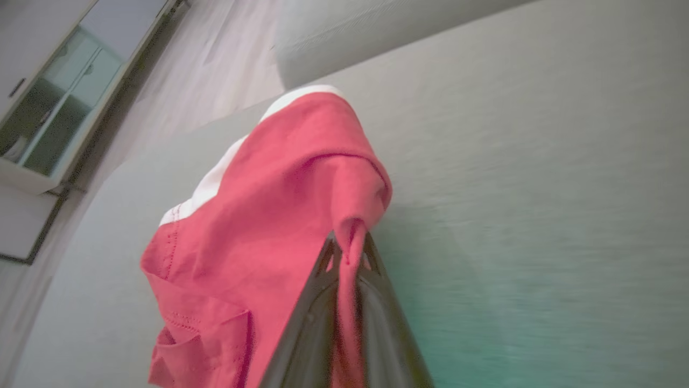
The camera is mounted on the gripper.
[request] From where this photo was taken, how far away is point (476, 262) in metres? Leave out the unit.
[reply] 0.138
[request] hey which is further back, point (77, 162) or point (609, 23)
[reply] point (77, 162)
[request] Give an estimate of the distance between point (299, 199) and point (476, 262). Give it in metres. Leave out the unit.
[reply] 0.096
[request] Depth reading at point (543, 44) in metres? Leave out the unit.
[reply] 0.178
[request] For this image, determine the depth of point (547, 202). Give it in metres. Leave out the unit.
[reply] 0.135
